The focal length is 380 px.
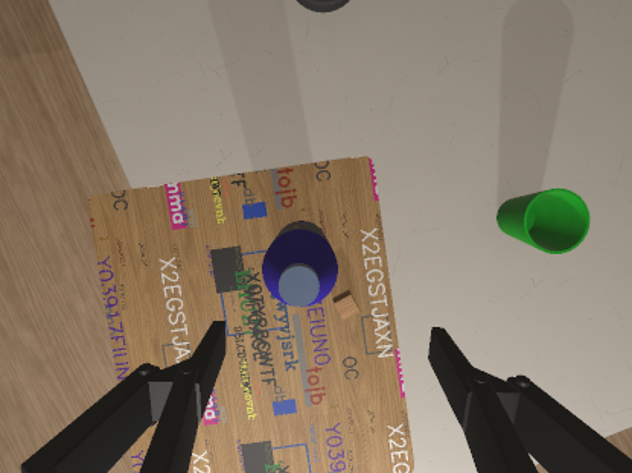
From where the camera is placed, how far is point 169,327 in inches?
19.56

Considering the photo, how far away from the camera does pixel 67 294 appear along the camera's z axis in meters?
1.102

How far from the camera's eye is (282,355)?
50.5cm

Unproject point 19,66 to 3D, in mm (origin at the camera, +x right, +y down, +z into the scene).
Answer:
(-848, -487, 1028)

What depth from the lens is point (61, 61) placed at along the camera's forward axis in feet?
3.379

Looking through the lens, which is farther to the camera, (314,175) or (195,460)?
(195,460)

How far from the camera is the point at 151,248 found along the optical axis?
485 mm

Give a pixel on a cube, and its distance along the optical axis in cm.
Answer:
(346, 304), 47.5 cm

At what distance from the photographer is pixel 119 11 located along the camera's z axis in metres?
0.452

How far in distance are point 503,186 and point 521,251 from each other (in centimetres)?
8.9

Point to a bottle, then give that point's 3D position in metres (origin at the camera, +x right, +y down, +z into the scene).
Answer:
(300,276), at (-0.011, 0.029, 0.277)

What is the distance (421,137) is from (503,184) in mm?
122

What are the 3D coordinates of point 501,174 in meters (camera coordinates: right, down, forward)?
(0.238, -0.081, 0.488)

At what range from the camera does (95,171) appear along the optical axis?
1.066 m

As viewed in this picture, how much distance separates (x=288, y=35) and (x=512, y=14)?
282 mm

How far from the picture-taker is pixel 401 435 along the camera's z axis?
522mm

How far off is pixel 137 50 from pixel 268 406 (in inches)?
19.31

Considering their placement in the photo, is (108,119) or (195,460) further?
(195,460)

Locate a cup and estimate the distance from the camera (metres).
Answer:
[545,219], 0.474 metres
